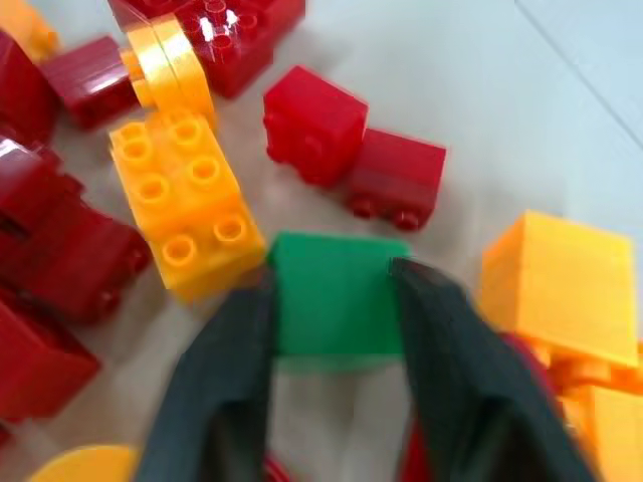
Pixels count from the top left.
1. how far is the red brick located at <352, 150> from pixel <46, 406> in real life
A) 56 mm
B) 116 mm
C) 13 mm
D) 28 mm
B
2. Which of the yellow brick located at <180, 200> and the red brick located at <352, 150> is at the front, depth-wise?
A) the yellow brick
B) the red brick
A
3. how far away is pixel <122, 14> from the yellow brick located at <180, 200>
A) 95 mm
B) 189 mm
A
